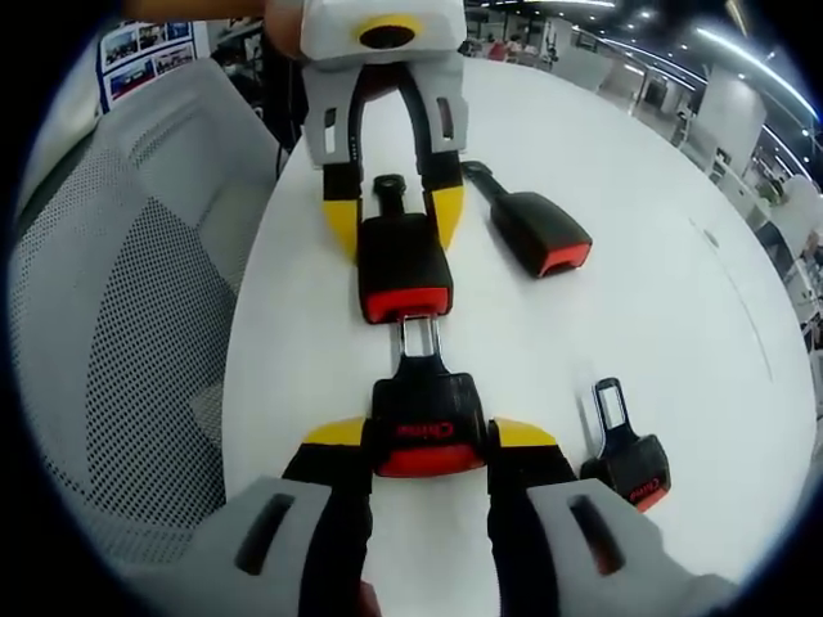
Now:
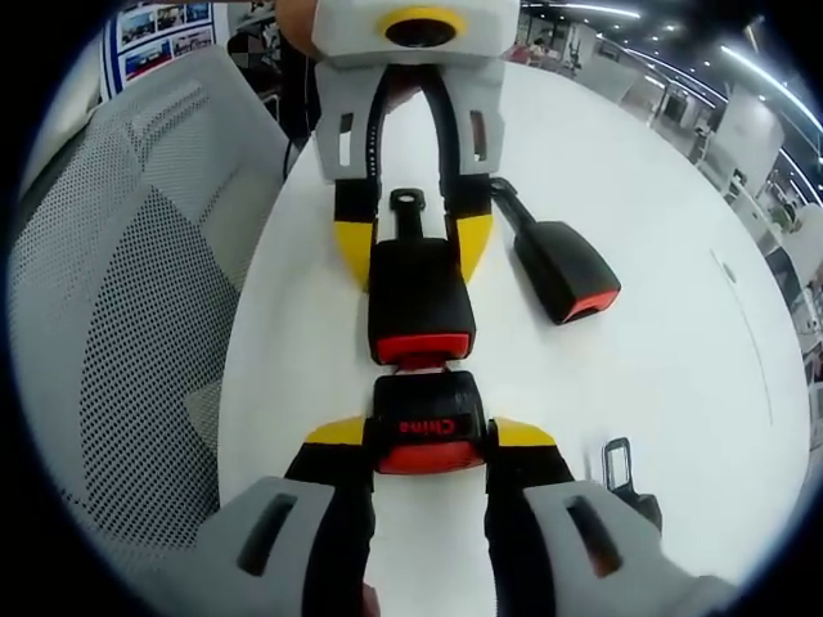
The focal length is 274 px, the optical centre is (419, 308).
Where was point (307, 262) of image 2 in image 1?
[302, 244]
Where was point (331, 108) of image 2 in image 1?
[316, 105]
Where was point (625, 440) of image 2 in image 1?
[615, 380]
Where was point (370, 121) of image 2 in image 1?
[351, 113]
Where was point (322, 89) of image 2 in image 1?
[309, 88]
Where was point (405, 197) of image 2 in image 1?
[387, 182]
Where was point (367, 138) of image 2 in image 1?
[348, 127]
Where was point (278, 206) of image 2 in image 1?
[272, 201]
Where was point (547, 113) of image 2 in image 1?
[521, 103]
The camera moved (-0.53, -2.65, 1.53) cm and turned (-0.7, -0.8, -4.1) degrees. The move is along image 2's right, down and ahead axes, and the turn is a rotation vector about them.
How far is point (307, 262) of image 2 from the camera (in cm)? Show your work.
Same point in image 1: (302, 244)
Lens distortion: too large to triangulate
Depth ≈ 18.2 cm
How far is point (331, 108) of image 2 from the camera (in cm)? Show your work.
Same point in image 1: (316, 105)
Lens distortion: too large to triangulate
Depth ≈ 9.3 cm
